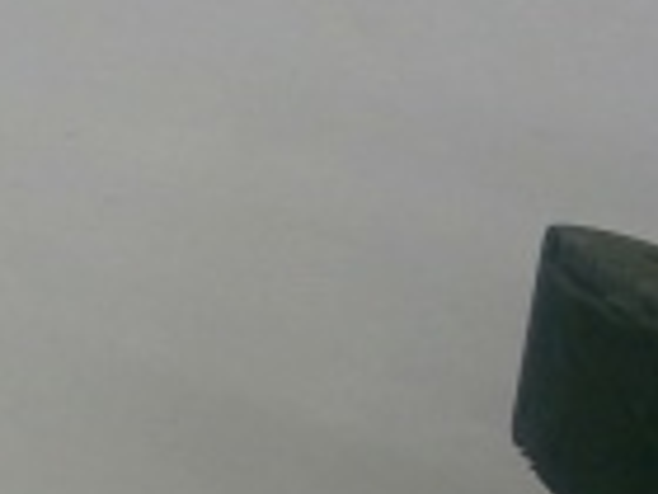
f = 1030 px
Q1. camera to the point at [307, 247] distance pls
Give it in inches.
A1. 7.5 in.

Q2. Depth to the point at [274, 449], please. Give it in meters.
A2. 0.168 m.

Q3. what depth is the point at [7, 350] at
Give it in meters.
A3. 0.181 m.

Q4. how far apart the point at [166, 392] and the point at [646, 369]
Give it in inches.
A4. 3.9 in.

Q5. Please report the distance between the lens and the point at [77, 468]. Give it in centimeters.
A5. 16.7 cm.

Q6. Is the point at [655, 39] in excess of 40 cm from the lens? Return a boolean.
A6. False

